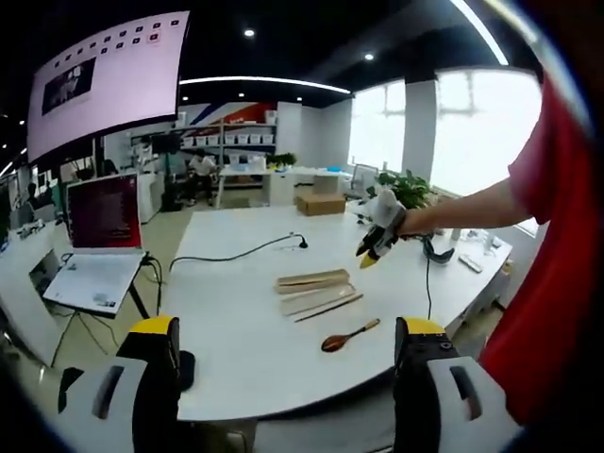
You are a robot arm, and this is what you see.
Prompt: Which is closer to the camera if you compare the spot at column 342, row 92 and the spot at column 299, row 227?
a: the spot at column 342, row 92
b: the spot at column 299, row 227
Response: b: the spot at column 299, row 227

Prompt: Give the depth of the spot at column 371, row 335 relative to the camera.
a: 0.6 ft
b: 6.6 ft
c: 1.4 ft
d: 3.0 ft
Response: c: 1.4 ft

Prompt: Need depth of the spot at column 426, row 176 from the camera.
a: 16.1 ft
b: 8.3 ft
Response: b: 8.3 ft

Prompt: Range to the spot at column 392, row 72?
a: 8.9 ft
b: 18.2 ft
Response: a: 8.9 ft

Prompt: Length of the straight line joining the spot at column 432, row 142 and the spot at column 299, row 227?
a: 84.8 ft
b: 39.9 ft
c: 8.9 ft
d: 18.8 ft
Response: c: 8.9 ft

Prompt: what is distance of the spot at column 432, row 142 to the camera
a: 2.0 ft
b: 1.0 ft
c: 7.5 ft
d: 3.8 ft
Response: c: 7.5 ft

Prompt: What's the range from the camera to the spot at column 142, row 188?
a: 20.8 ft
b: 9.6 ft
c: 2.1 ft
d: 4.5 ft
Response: b: 9.6 ft

